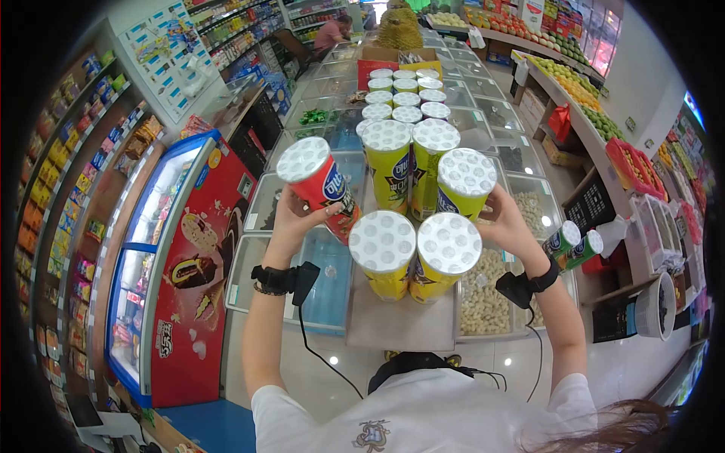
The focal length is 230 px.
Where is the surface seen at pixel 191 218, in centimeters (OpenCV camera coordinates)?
(-104.4, -14.9, 108.1)

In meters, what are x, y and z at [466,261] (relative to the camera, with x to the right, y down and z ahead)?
(0.102, 0.018, 0.224)

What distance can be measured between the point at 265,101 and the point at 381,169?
6.861 ft

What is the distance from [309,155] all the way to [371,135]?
108mm

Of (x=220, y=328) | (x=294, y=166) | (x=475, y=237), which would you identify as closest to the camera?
(x=475, y=237)

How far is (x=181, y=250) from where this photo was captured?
100.6 cm

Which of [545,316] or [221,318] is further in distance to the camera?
[221,318]

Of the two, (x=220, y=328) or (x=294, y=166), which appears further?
(x=220, y=328)

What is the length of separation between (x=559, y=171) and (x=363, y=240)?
2556 mm

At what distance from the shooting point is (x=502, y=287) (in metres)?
0.313

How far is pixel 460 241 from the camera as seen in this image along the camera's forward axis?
0.233m

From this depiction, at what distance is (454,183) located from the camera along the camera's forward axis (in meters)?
0.238

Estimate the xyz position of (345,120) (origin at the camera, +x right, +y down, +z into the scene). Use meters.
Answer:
(-0.103, -0.587, 0.991)

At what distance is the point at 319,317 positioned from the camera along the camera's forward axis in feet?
2.445

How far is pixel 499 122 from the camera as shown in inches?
40.17

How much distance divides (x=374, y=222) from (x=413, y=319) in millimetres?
234

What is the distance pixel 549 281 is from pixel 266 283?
412 millimetres

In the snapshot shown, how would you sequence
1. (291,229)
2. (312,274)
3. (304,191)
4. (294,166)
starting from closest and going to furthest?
(294,166) < (304,191) < (291,229) < (312,274)

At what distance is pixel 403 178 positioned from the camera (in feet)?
1.206

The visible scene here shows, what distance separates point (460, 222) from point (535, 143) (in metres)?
2.439

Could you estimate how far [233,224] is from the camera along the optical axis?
4.881 ft

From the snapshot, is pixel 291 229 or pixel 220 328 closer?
pixel 291 229

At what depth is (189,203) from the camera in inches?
41.70
